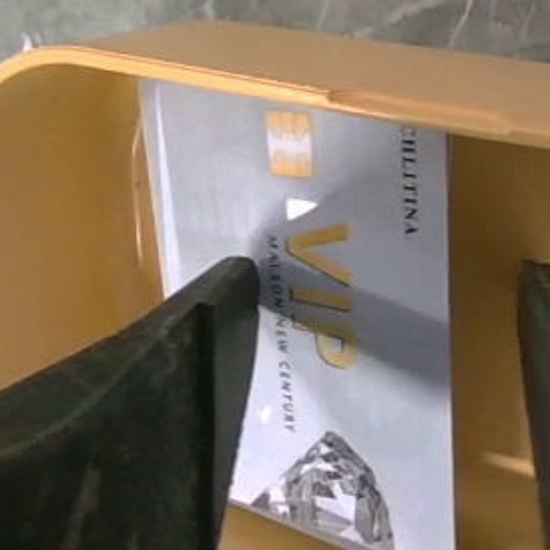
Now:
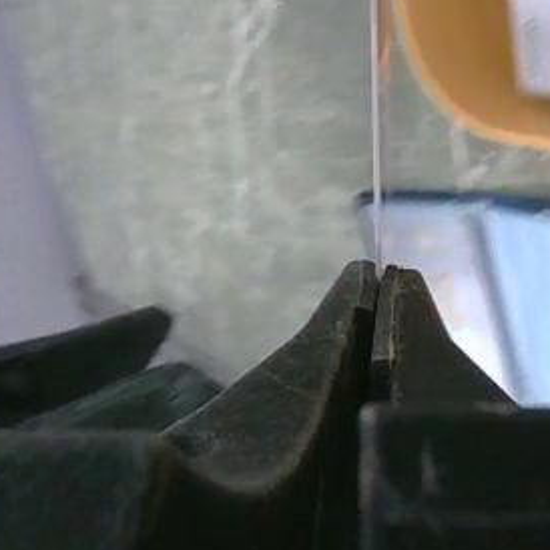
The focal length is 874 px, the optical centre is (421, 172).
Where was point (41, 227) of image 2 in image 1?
out of view
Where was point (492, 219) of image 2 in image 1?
out of view
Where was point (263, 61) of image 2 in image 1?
out of view
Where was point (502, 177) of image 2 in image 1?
hidden
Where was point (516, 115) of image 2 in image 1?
hidden
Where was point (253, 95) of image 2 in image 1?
out of view
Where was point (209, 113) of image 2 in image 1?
out of view
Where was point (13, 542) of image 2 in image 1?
on the gripper
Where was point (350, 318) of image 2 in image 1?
on the gripper
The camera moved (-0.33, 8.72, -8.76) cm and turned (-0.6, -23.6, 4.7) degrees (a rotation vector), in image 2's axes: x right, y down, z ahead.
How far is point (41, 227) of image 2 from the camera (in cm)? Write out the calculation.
In image 1: out of view, so can't triangulate
Estimated depth ≈ 75.9 cm
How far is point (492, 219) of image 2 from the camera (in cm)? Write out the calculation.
In image 1: out of view, so can't triangulate
Estimated depth ≈ 32.8 cm
